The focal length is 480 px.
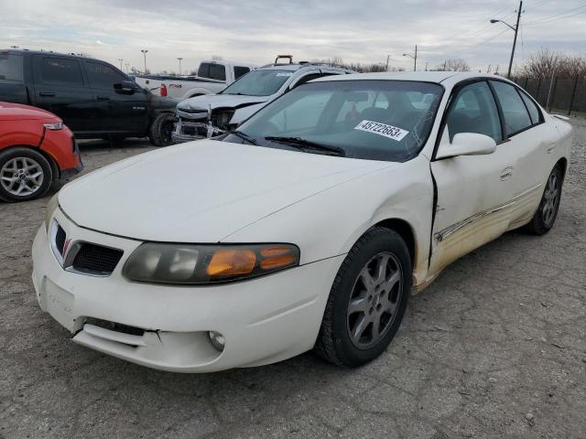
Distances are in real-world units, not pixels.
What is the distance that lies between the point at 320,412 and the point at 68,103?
7.75 metres

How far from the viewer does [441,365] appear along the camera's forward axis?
250 cm

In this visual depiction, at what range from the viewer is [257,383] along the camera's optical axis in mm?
2307

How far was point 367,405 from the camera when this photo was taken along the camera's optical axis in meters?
2.17

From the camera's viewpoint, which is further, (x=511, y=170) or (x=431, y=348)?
(x=511, y=170)

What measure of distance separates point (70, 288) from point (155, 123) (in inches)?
322

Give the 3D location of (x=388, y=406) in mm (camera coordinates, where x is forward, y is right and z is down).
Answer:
(2168, 431, 844)

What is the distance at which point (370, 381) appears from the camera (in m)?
2.34

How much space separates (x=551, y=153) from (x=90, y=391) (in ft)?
12.9

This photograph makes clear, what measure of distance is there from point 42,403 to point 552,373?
2.45 meters

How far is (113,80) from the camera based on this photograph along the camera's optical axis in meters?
8.83

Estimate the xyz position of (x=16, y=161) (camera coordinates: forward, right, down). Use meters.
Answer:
(5.32, -3.05, -0.64)

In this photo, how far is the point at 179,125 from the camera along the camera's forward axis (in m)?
8.27

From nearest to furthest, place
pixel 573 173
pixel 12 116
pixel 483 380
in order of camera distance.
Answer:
1. pixel 483 380
2. pixel 12 116
3. pixel 573 173

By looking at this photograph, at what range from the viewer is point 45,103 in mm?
7930

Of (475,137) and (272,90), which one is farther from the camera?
(272,90)

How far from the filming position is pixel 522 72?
140ft

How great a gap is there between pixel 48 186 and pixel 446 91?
15.0ft

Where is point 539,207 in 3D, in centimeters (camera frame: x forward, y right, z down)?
(430, 221, -11)

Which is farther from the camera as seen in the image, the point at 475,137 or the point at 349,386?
the point at 475,137

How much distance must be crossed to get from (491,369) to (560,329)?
745 mm

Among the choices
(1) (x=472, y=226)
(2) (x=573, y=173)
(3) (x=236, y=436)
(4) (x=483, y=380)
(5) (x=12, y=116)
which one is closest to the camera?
(3) (x=236, y=436)

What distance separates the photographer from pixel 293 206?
205 centimetres
